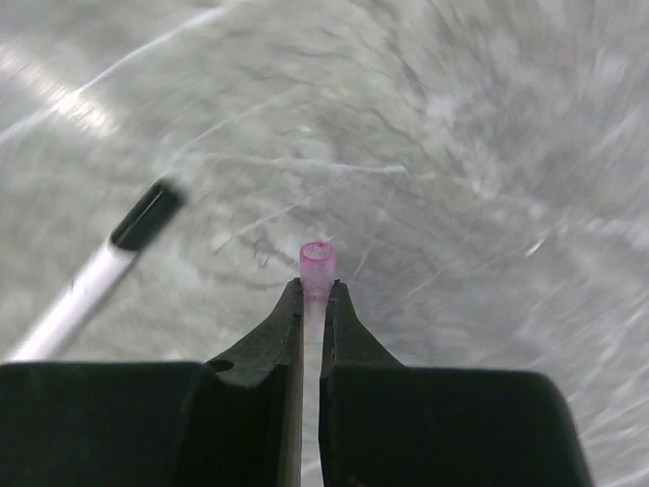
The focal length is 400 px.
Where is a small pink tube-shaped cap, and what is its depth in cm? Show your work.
Pixel: (316, 254)
Edges: (300, 271), (335, 271)
Size in pixels = 335 - 300 = 35 px
Real size ≈ 1.2 cm
Distance from the camera = focal length * real size / size in pixels = 400 * 1.2 / 35 = 13.7 cm
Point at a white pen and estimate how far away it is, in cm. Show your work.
Pixel: (48, 337)
Edges: (82, 268), (110, 291)
Size in pixels = sqrt((110 - 82)^2 + (291 - 268)^2) = 36 px
Real size ≈ 1.4 cm
Distance from the camera = focal length * real size / size in pixels = 400 * 1.4 / 36 = 15.6 cm
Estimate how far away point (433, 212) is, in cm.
18.1
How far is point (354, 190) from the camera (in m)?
0.170
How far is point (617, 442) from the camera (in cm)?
27.7
